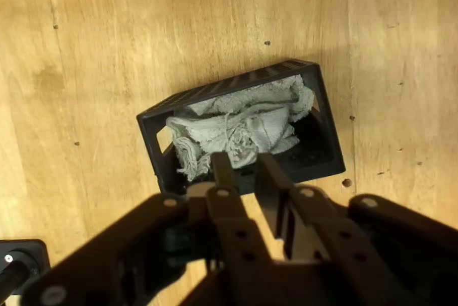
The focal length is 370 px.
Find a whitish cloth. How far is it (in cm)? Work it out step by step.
Pixel: (236, 124)
Opposite edges: (175, 147), (310, 109)
Size in pixels = sqrt((310 - 175)^2 + (147 - 109)^2) = 140 px
Real size ≈ 11.7 cm
Depth = focal length * real size / size in pixels = 370 * 11.7 / 140 = 30.9 cm
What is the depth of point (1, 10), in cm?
42.6
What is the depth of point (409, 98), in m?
0.36
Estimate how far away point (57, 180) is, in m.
0.46
